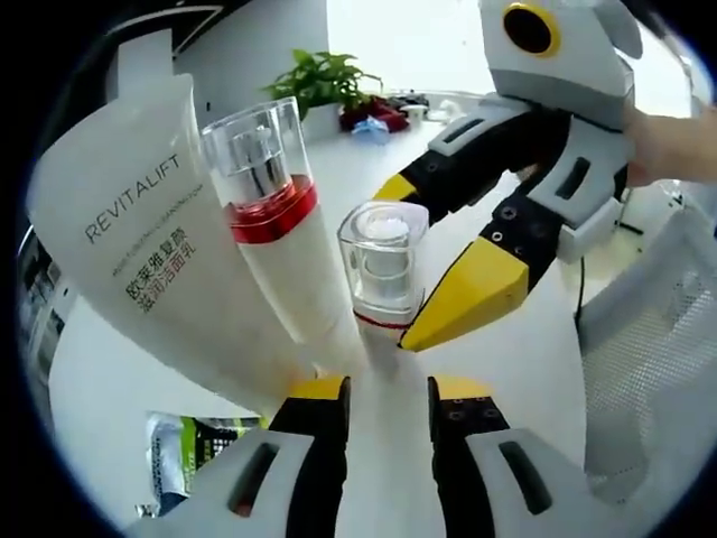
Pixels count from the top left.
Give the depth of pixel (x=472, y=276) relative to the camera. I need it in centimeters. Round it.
7 cm.
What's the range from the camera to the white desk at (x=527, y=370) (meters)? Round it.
0.15 m.
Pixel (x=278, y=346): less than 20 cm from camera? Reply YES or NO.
YES.
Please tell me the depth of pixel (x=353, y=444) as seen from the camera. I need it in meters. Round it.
0.12 m.
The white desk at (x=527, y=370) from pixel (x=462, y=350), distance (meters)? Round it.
0.06 m.
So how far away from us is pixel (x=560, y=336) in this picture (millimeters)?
162 mm.
